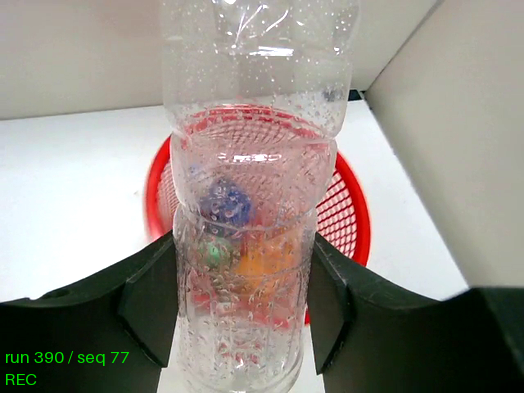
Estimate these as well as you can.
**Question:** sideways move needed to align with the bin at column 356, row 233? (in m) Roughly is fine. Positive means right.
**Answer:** +0.13

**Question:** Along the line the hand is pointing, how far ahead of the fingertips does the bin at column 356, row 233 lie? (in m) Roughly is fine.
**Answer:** 0.14

